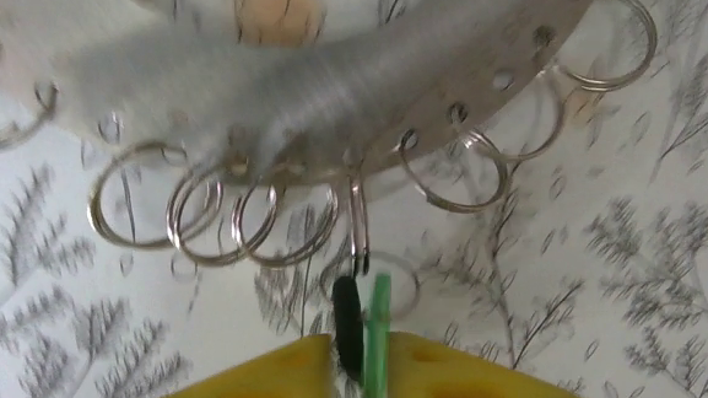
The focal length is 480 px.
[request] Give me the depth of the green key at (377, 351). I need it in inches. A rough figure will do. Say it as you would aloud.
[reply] four inches
